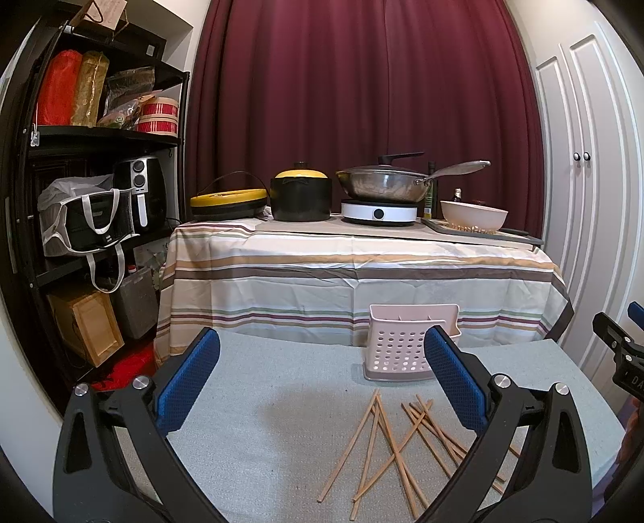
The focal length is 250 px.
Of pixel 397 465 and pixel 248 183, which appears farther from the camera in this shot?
pixel 248 183

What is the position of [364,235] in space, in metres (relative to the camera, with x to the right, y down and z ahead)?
(0.117, -0.067, 0.673)

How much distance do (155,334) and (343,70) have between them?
1.381 meters

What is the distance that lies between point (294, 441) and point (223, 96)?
1.341 m

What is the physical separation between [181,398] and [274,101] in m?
1.215

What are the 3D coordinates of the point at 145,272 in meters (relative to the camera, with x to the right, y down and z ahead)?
(-0.645, 0.048, 0.737)

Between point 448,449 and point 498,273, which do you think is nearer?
point 448,449

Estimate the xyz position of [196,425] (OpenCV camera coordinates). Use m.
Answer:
(-0.211, 0.277, 0.308)

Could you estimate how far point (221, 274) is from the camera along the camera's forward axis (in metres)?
0.691

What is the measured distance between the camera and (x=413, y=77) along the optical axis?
0.852m

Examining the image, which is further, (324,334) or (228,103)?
(228,103)

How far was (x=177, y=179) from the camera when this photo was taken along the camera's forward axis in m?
0.930

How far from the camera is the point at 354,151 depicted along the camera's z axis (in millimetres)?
1034

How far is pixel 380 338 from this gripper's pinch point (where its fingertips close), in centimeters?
32.9

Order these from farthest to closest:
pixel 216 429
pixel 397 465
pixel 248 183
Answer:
pixel 248 183 > pixel 216 429 > pixel 397 465

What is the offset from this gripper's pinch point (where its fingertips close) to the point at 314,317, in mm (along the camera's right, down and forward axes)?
(-21, 122, 538)

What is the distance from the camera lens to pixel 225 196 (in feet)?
2.438

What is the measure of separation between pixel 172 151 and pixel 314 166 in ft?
2.215

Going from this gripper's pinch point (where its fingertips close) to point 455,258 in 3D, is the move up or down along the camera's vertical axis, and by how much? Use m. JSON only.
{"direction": "up", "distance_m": 0.038}

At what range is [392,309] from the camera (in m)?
0.462

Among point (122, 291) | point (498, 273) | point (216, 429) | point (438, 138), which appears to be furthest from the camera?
point (438, 138)

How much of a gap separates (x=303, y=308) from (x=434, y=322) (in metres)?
0.368

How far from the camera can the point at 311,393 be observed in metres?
0.413

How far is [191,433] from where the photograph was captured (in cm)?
28.9

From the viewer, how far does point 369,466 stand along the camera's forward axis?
0.259 metres

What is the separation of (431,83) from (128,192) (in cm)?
130.4

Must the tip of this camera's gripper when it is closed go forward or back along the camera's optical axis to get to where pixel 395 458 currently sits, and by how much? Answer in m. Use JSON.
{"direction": "forward", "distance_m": 0.136}
